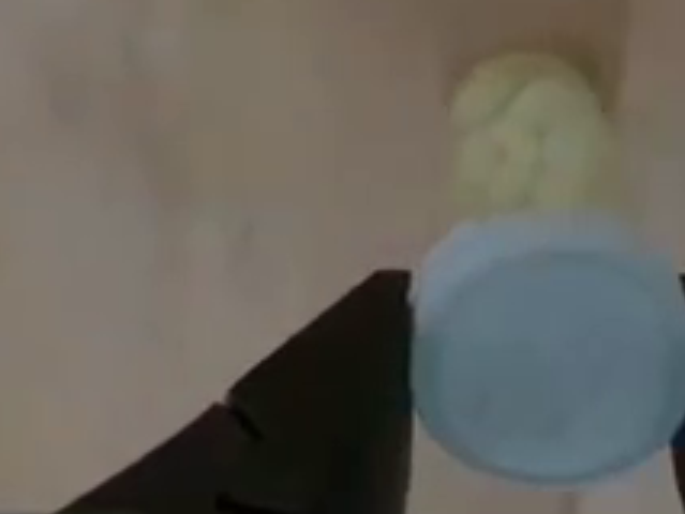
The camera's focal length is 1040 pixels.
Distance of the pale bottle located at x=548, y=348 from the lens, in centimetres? About 9.5 cm from the camera.
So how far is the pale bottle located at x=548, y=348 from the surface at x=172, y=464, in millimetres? 39 mm or so.
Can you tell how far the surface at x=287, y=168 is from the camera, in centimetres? I'd say 16.2 cm.
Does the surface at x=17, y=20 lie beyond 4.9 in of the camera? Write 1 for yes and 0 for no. 1
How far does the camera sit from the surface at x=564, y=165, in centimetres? Roughly 14.4 cm from the viewpoint.
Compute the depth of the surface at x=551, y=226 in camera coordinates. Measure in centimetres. Approximately 9.2 cm.
